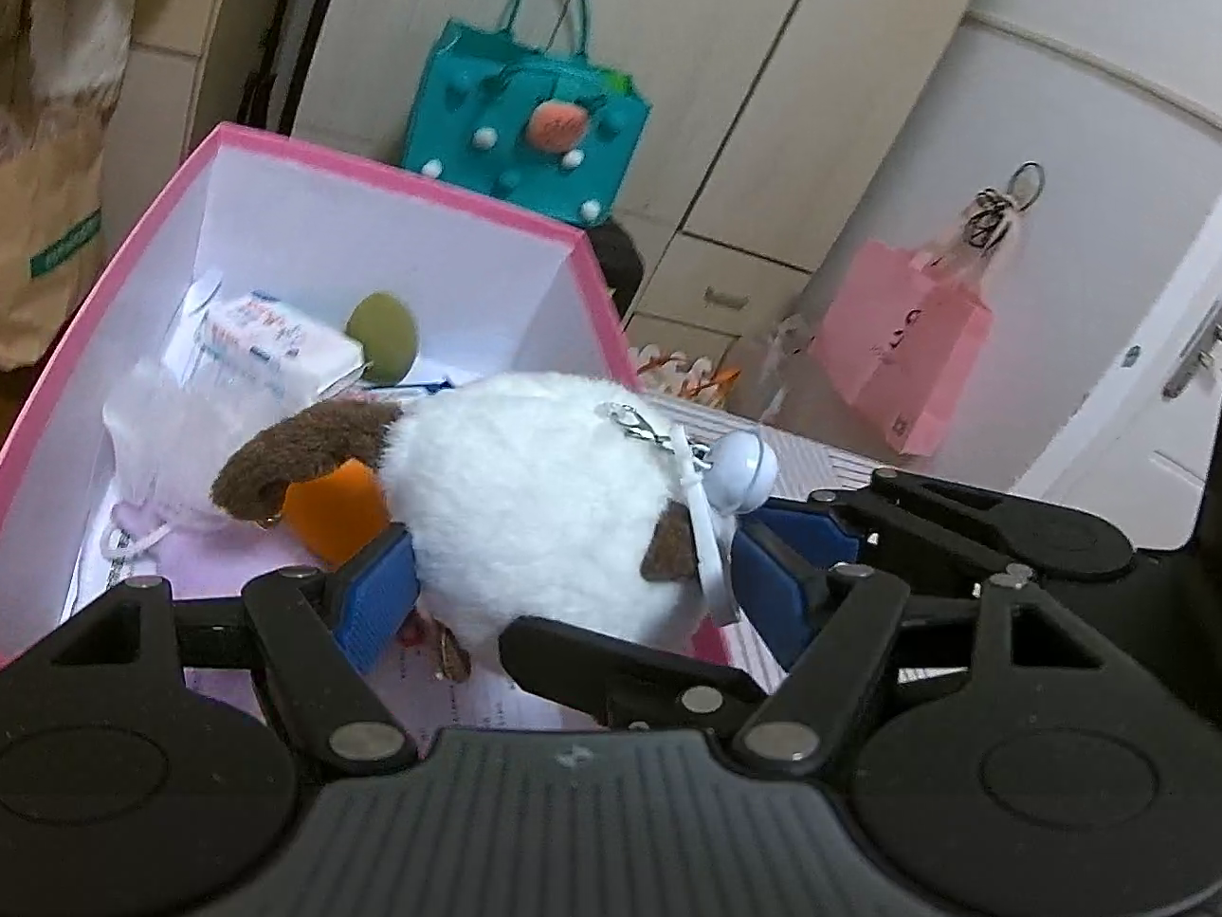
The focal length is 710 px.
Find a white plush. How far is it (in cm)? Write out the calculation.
Position in the image: (526, 503)
Endpoints: (415, 547), (675, 495)
Apparent size = √((675 − 415)² + (547 − 495)²) = 265 px
True size ≈ 5.5 cm
Distance = focal length × true size / apparent size = 710 × 5.5 / 265 = 14.7 cm
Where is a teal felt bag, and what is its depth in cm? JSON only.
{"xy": [542, 130], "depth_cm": 84.3}
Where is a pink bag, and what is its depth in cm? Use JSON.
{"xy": [905, 327], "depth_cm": 105.2}
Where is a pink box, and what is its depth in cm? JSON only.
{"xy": [501, 284], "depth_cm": 38.3}
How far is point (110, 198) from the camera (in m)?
1.044
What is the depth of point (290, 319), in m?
0.344
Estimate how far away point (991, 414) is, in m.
0.930
